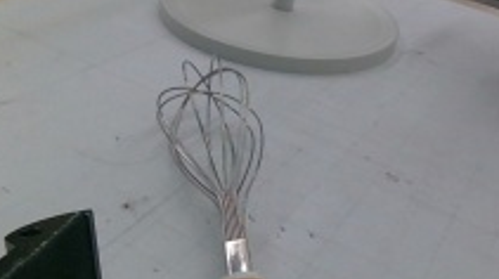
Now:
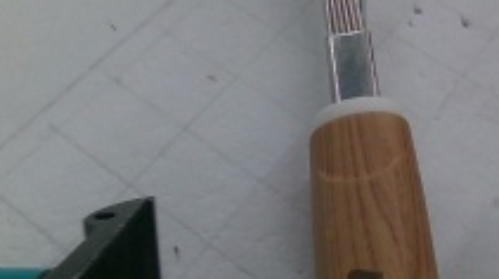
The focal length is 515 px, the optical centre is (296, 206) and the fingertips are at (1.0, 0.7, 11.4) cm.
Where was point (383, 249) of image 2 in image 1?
out of view
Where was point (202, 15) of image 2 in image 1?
[150, 234]
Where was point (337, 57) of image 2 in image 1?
[229, 253]
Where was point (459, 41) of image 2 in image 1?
[307, 245]
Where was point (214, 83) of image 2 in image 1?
[156, 273]
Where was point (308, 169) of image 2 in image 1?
out of view
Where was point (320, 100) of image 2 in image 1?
out of view
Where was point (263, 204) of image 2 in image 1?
out of view
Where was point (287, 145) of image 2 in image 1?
out of view
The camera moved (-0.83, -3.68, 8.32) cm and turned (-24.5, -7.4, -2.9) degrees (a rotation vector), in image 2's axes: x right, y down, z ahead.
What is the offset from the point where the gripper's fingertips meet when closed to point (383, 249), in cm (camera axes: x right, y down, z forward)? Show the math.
Same point in image 1: out of view, so can't triangulate
Estimated depth: about 9.3 cm
Right of the camera = (x - centre x) * depth / focal length = (383 - 296) * 9.3 / 515 = 1.6 cm
Down from the camera = (y - centre y) * depth / focal length = (249 - 206) * 9.3 / 515 = 0.8 cm
Offset = (right, down, depth) - fingertips = (1.6, 0.8, 9.3) - (1.0, 0.7, 11.4) = (0.6, 0.1, -2.1) cm
Would the fingertips close on that exact spot? yes
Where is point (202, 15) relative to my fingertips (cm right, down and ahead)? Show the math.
Same point in image 1: (150, 234)
Lens distortion: small
Corrected for the turn = (150, 234) rotated by (24.5, 7.4, 2.9) degrees = (217, 0)
Disparity in x = 217 - 202 = 15 px
Pixels from centre = 217 - 296 = -79 px
Depth = (focal length * move right - pixels from centre * move ahead) / disparity = (515 * (-0.83) - (-79) * 8.32) / 15 = (-427.45 - (-657.28)) / 15 = 229.83 / 15 = 15.3 cm
Right of the camera = (x - centre x) * depth / focal length = (202 - 296) * 15.3 / 515 = -2.8 cm
Down from the camera = (y - centre y) * depth / focal length = (15 - 206) * 15.3 / 515 = -5.7 cm
Offset = (right, down, depth) - fingertips = (-2.8, -5.7, 15.3) - (1.0, 0.7, 11.4) = (-3.8, -6.4, 3.9) cm
Would the fingertips close on that exact spot? no
